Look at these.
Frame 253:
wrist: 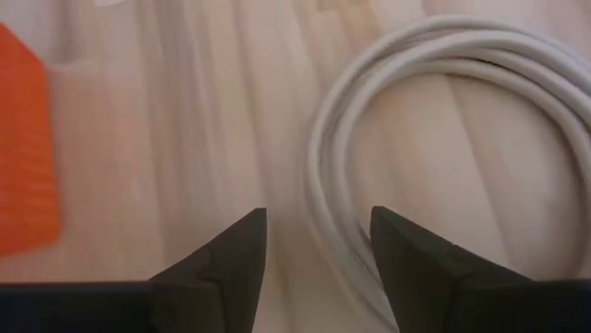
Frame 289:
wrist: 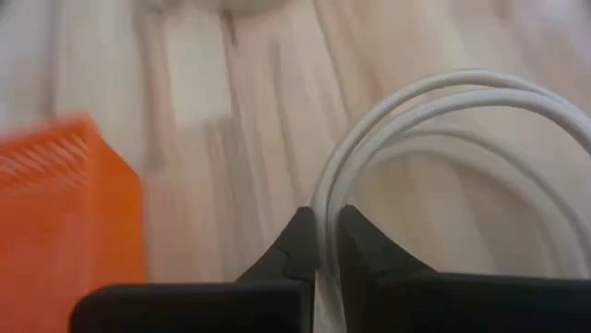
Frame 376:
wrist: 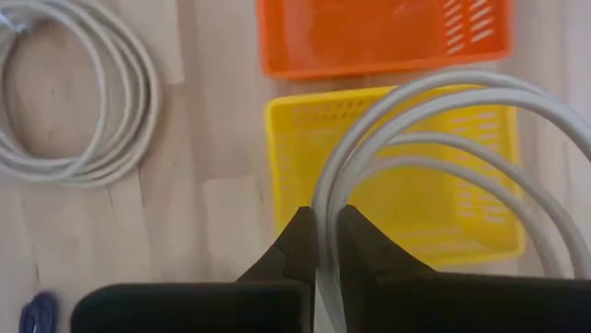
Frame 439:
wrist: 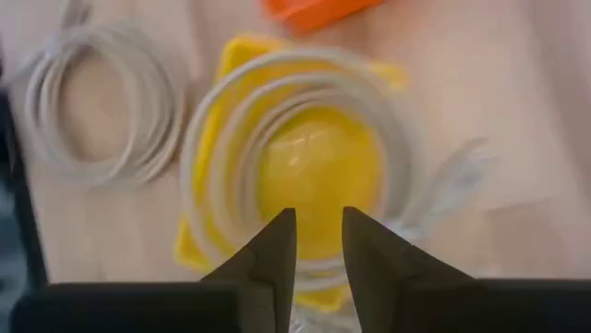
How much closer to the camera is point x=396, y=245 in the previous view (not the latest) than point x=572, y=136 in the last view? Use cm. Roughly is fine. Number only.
14
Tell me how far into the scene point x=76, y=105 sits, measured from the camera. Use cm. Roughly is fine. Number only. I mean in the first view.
15
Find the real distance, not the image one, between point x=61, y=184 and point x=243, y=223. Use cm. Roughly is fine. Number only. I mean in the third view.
15
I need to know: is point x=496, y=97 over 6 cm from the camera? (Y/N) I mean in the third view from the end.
Y.
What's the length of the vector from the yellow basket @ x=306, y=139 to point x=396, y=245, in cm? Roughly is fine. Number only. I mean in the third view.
17
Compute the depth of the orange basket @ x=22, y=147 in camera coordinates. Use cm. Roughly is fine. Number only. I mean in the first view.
12
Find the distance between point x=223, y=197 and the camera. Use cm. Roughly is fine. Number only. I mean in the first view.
14
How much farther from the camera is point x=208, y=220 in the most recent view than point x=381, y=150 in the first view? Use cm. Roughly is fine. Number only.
6
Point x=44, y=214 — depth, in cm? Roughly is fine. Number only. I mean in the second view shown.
20
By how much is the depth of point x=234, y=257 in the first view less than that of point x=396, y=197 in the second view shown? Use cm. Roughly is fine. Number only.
10
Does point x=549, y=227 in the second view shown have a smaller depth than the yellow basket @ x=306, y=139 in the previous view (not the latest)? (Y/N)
Y.
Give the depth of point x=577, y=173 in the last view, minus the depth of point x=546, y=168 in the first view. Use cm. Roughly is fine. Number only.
8
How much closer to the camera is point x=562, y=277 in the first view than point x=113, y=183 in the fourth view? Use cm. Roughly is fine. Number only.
14
